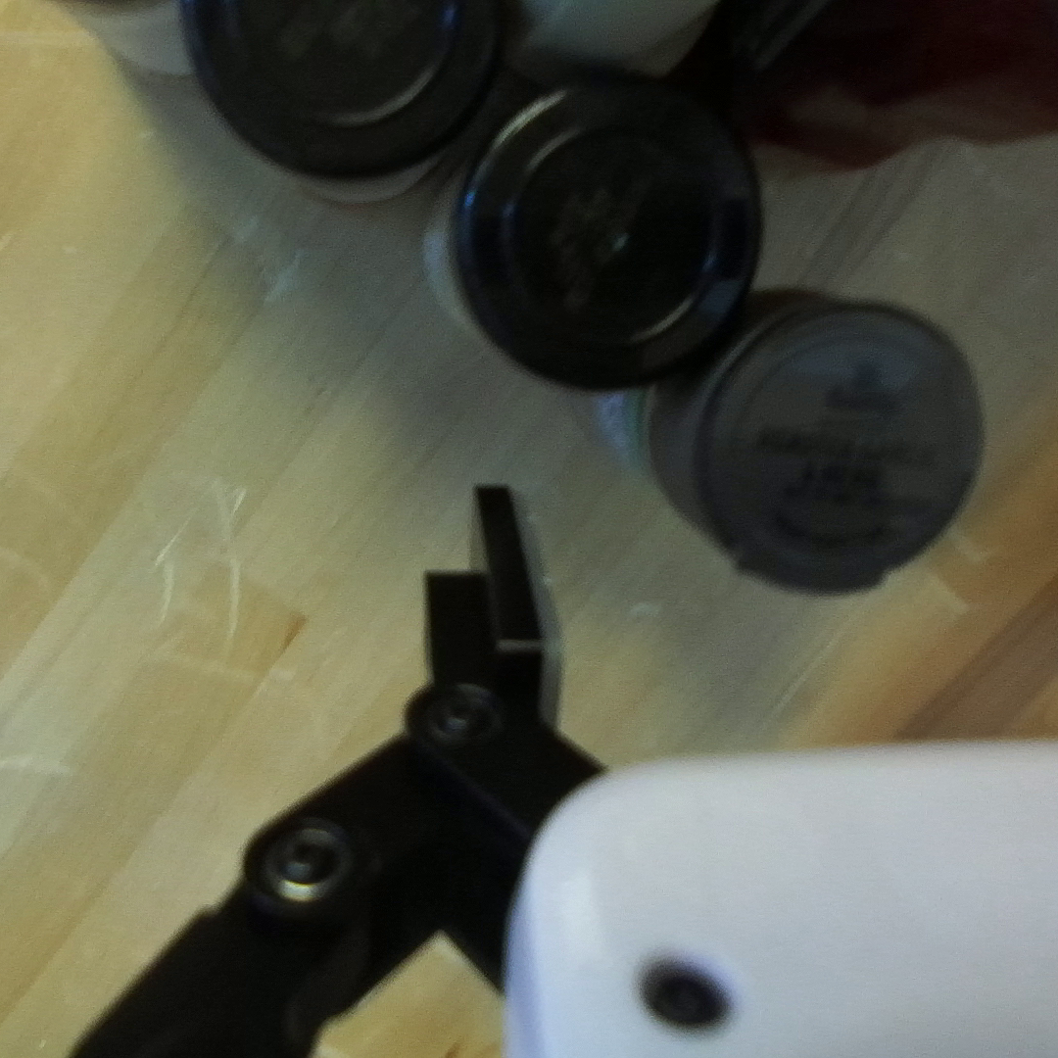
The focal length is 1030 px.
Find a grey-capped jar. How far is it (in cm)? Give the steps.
Pixel: (834, 448)
Edges: (711, 538), (941, 330)
Span in the image = √((941 - 711)² + (538 - 330)²) = 310 px
Physical span ≈ 4.3 cm
Distance from the camera = focal length × physical span / span in the image = 1030 × 4.3 / 310 = 14.3 cm
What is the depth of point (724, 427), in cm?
14.7
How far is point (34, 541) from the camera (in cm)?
26.5
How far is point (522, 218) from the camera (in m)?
0.143
